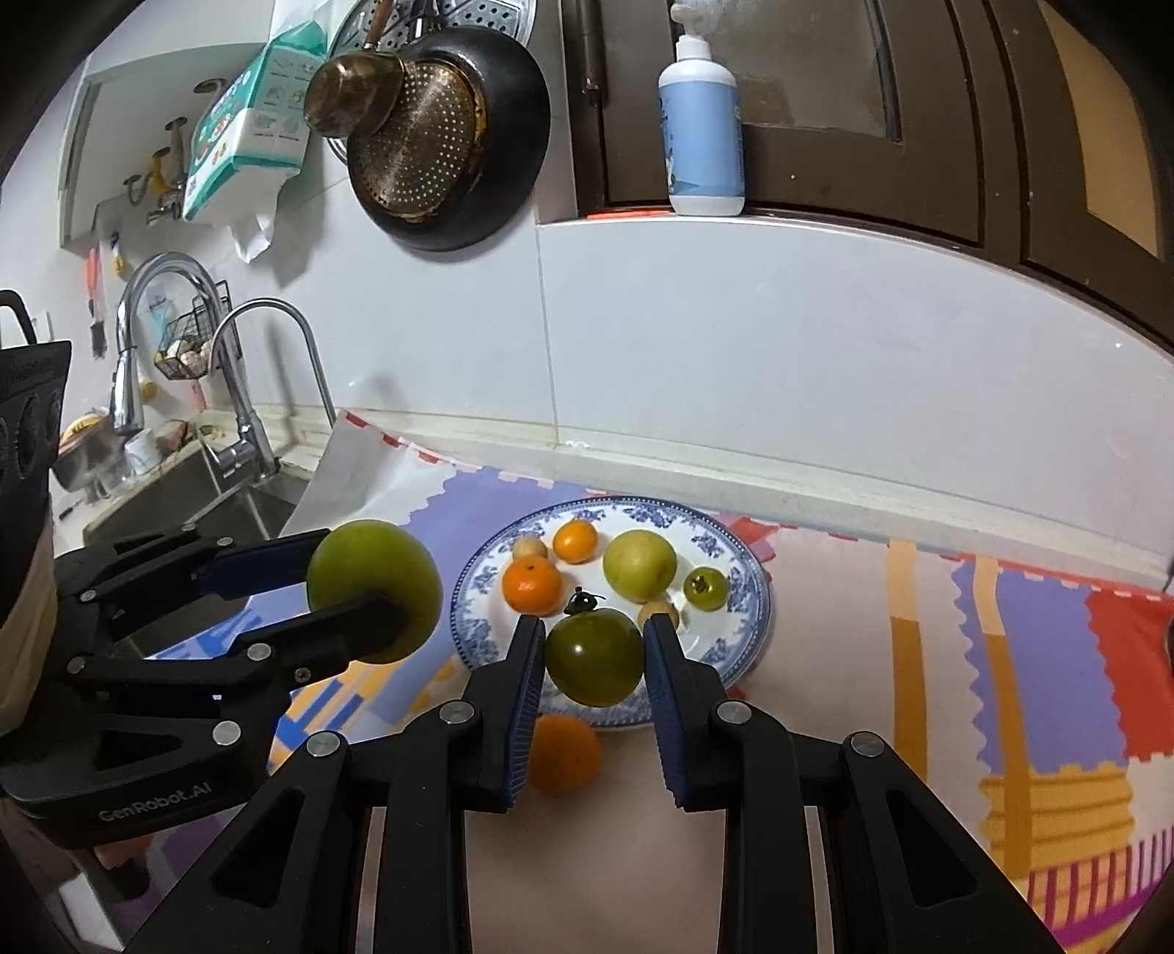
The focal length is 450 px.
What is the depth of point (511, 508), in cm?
41.0
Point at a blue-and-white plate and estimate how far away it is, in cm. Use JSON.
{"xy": [749, 580], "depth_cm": 30.0}
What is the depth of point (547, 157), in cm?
29.3
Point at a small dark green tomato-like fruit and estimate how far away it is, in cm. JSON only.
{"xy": [595, 657], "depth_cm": 11.0}
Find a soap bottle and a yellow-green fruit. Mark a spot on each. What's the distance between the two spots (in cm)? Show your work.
Soap bottle: at (701, 125), depth: about 22.8 cm
Yellow-green fruit: at (639, 562), depth: about 28.7 cm
Offset across the image: about 30.7 cm
Depth offset = 28.7 - 22.8 = 5.9 cm
Distance = sqrt(offset across the image^2 + depth offset^2) = sqrt(30.7^2 + 5.9^2) = 31.3 cm
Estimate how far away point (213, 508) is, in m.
0.509
